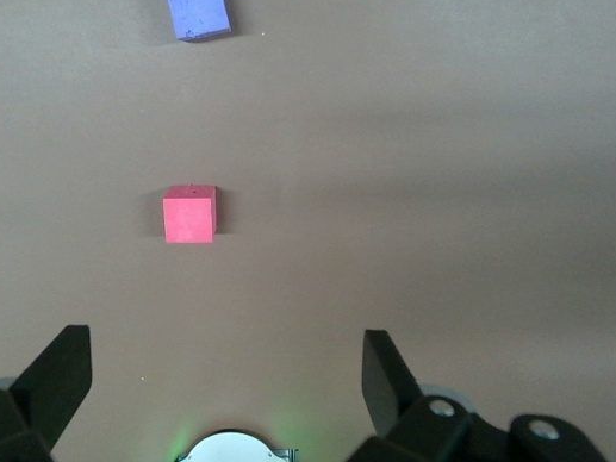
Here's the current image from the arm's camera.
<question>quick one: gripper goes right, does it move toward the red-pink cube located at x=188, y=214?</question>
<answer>No</answer>
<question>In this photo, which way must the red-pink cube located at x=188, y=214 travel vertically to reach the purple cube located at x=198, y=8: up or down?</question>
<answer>up</answer>
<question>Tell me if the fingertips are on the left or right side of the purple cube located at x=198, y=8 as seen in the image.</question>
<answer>right</answer>
